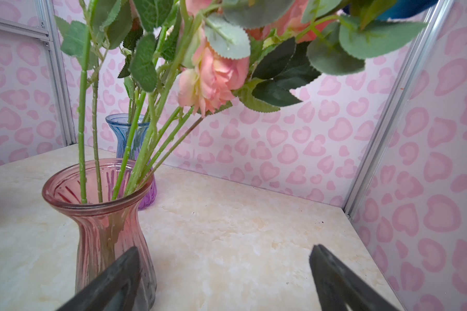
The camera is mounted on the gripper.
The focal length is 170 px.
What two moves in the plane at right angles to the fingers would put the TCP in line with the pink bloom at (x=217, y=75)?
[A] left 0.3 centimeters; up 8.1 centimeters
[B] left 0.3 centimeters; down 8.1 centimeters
[A] left 0.3 centimeters; up 8.1 centimeters
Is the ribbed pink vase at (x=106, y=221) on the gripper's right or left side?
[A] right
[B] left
[B] left
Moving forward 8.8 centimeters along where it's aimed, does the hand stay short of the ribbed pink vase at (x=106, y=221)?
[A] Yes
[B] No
[B] No
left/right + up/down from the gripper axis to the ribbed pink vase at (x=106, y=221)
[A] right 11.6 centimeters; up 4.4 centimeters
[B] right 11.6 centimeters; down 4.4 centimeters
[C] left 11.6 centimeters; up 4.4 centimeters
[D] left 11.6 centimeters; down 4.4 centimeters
[D] left 11.6 centimeters; down 4.4 centimeters
